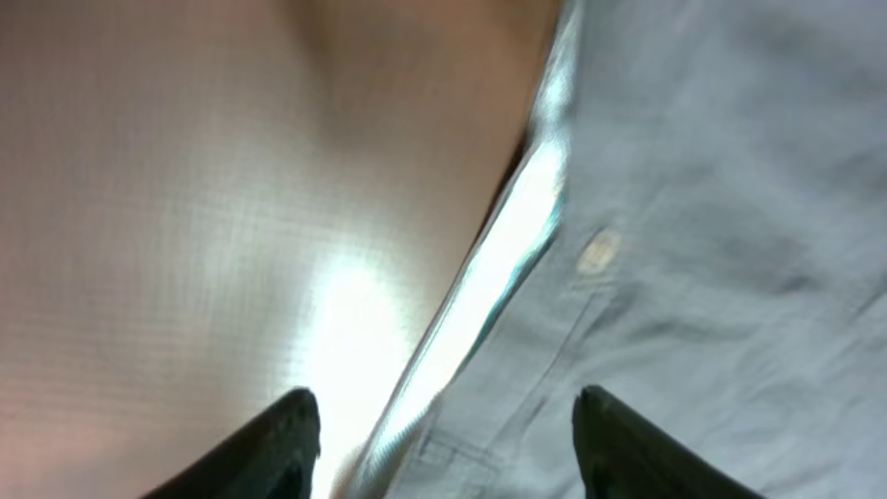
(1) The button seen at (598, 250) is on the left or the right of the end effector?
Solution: right
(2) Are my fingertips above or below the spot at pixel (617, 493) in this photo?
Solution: above
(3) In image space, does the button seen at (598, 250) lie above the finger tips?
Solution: yes
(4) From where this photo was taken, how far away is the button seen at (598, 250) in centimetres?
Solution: 21 cm
